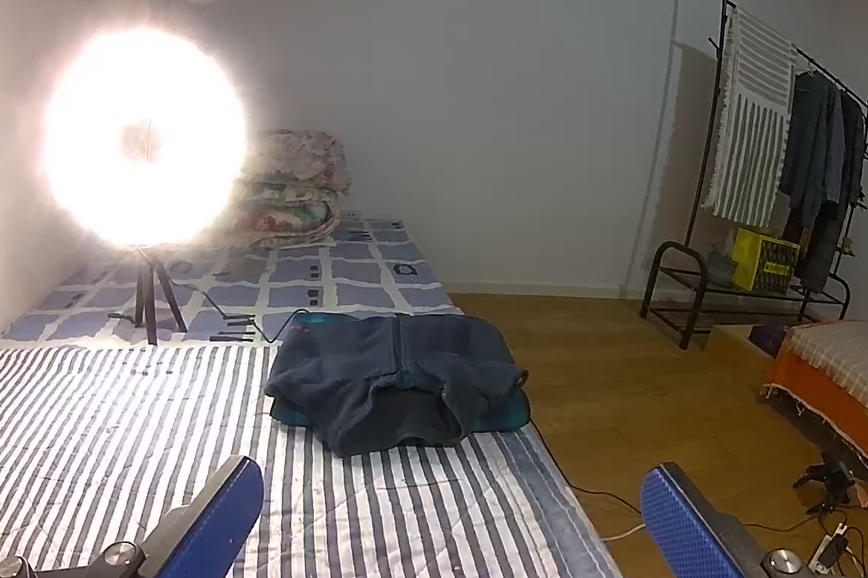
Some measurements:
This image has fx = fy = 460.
What's the distance to the dark navy garment from the camera position? Measure in meters. Answer in JSON.
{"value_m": 0.53}
Between the dark navy garment at x=376, y=381 and the clothes rack at x=839, y=297, what's the distance? Measure in meters. Answer in JSON.
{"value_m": 3.05}
Work out how far the clothes rack is from the camera's viewpoint. Measure in meters. Answer in JSON.
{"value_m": 2.13}
